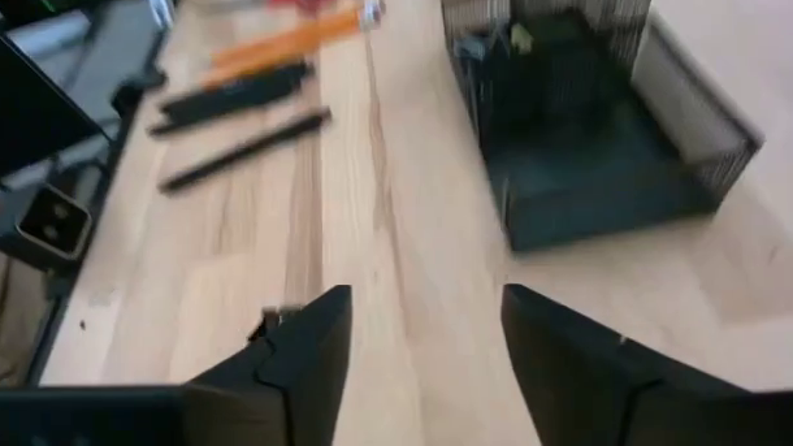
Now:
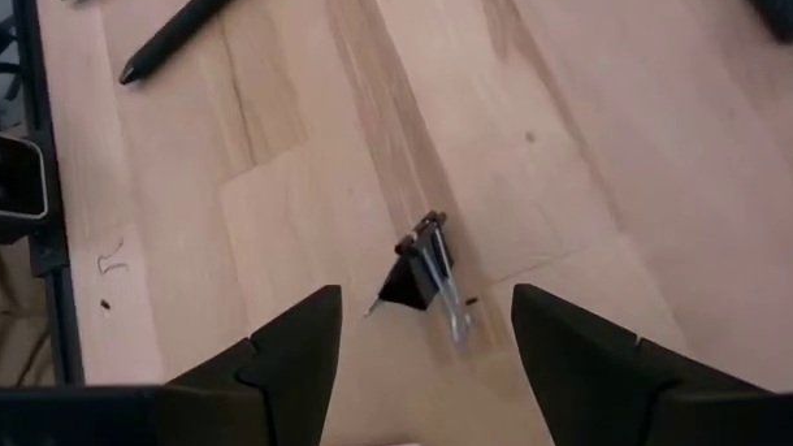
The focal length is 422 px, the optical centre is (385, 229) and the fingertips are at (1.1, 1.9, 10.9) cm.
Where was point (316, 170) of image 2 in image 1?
[251, 270]
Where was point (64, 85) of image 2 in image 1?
[124, 182]
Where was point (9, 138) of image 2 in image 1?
[76, 205]
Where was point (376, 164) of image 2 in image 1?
[286, 275]
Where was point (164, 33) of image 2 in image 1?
[194, 167]
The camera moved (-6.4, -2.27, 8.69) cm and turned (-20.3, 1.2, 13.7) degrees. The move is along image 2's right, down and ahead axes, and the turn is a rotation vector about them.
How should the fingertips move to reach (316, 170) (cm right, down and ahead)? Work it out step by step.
Match in image 1: (251, 270)
Lens distortion: small
Without the rotation = (251, 270) rotated by (20.3, -1.2, -13.7) degrees = (235, 152)
Disparity in x = 235 - 316 = -81 px
Pixels from centre = 235 - 385 = -150 px
Depth = (focal length * move right - pixels from centre * move ahead) / disparity = (422 * (-6.4) - (-150) * 8.69) / (-81) = (-2700.8 - (-1303.5)) / (-81) = -1397.3 / (-81) = 17.3 cm
Right of the camera = (x - centre x) * depth / focal length = (316 - 385) * 17.3 / 422 = -2.8 cm
Down from the camera = (y - centre y) * depth / focal length = (170 - 229) * 17.3 / 422 = -2.4 cm
From the fingertips = (right, down, depth) - fingertips = (-2.8, -2.4, 17.3) - (1.1, 1.9, 10.9) = (-3.9, -4.3, 6.4) cm
Between the fingers? no
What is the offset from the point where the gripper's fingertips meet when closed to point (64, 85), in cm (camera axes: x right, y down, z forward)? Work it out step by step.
Match in image 1: (124, 182)
Lens distortion: small
Without the rotation = (124, 182) rotated by (20.3, -1.2, -13.7) degrees = (67, 92)
Disparity in y = 92 - 85 = 7 px, too small to triangulate
Depth: about 22.5 cm
Right of the camera: about -17.4 cm
Down from the camera: about -7.8 cm
From the fingertips = (right, down, depth) - fingertips = (-17.4, -7.8, 22.5) - (1.1, 1.9, 10.9) = (-18.5, -9.7, 11.6) cm
Between the fingers? no
